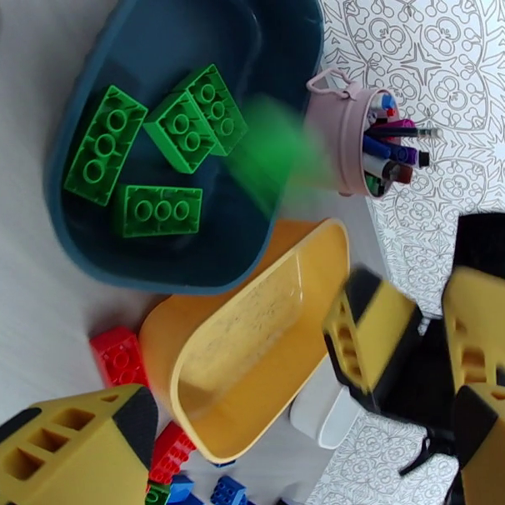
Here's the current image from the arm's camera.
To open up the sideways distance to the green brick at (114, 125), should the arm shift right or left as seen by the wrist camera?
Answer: Right.
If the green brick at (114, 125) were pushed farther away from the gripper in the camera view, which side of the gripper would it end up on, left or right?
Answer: Left.
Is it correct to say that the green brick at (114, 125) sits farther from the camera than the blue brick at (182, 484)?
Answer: No.
